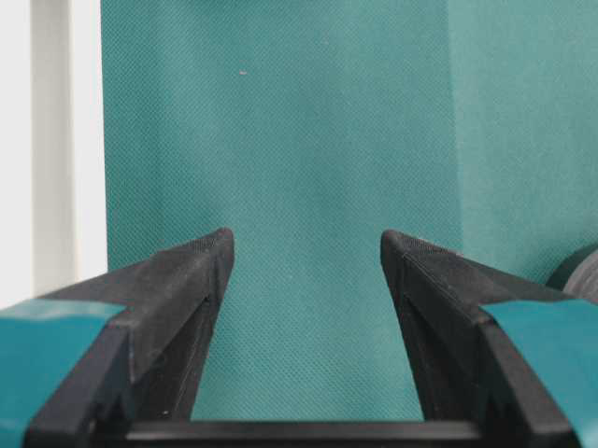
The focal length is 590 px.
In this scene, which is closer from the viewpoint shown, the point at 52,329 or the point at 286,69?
the point at 52,329

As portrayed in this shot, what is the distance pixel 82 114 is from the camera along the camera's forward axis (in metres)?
0.194

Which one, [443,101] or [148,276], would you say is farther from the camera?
[443,101]

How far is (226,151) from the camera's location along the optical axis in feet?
0.777

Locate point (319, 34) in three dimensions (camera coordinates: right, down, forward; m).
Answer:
(0.012, -0.076, 0.243)

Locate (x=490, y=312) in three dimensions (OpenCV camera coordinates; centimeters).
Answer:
(3.3, 1.5, 9.8)

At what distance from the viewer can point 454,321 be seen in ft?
0.354

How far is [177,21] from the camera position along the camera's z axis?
9.52 inches

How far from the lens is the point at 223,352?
22.8 centimetres

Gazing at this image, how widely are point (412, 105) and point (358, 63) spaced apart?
0.091 feet

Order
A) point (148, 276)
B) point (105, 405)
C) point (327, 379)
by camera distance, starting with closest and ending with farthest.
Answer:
point (105, 405)
point (148, 276)
point (327, 379)

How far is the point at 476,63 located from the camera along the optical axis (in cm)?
24.4

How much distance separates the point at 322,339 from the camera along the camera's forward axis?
0.230 m

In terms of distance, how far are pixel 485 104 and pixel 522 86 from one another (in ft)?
0.058

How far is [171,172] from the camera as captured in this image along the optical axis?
23.5 cm

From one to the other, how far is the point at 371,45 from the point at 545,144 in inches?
3.20

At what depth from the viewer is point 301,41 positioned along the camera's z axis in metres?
0.242

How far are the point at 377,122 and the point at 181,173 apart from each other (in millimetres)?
81

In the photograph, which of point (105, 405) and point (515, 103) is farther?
point (515, 103)

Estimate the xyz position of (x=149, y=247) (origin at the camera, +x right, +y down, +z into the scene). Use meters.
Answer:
(-0.054, 0.011, 0.231)

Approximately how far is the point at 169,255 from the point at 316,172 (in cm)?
11.2

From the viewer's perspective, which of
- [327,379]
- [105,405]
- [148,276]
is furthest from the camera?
[327,379]

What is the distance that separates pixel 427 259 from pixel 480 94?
0.447 feet
